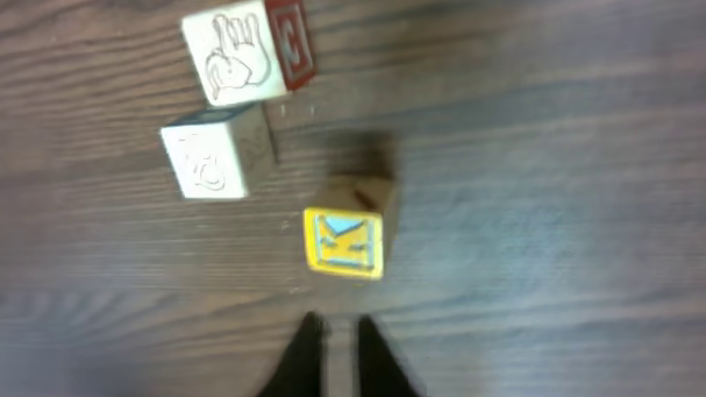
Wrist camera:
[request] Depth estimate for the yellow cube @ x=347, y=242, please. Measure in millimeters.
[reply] 143
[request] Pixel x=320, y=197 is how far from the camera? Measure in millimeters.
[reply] 149
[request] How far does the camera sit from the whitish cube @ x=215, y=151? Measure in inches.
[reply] 5.5
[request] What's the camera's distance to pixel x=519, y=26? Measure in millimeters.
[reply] 123
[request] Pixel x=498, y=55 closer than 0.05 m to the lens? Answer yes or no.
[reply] No
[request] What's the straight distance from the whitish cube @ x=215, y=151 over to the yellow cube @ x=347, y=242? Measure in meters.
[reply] 0.060
